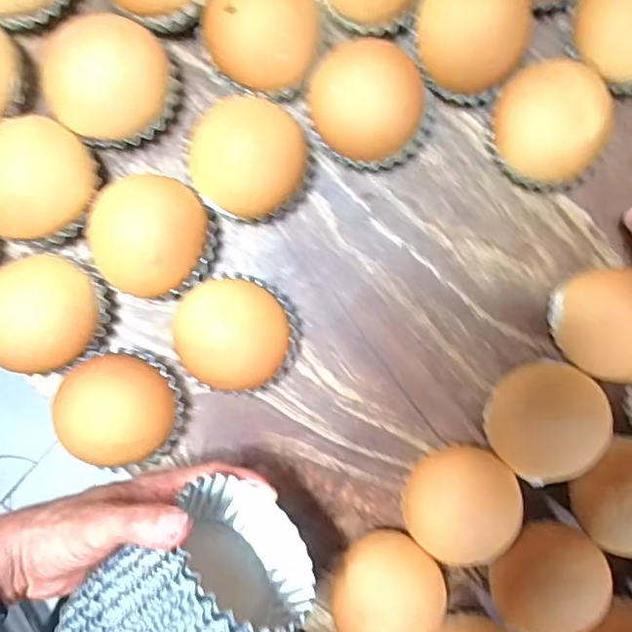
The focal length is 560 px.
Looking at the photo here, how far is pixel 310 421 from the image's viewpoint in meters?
0.489

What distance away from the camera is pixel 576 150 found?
0.435 meters

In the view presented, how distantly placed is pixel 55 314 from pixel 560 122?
41.4cm

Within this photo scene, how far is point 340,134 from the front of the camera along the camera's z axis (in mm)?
444

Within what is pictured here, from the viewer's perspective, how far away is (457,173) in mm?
485

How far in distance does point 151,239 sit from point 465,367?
0.281 m

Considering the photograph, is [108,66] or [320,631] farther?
[320,631]

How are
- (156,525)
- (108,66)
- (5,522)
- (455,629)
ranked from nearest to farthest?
(156,525) → (5,522) → (108,66) → (455,629)

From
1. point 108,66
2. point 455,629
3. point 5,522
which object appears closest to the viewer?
point 5,522

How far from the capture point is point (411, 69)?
0.432m

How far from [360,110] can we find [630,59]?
218 millimetres

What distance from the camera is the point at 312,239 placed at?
1.590ft

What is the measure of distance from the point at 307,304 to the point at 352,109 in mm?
163

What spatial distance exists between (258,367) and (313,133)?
0.641ft

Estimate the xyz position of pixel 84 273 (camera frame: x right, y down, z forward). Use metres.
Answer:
(-0.184, -0.034, 0.443)

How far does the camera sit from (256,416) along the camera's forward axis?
490 millimetres

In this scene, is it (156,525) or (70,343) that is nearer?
(156,525)

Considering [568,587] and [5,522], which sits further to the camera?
[568,587]

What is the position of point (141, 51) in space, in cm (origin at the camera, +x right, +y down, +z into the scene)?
(-12.9, -19.6, 41.4)

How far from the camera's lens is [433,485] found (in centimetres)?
44.2

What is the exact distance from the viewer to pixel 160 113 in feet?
1.465

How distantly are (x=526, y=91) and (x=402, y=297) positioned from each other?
189 mm

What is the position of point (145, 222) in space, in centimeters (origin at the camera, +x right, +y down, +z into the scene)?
(-13.0, -7.1, 42.6)
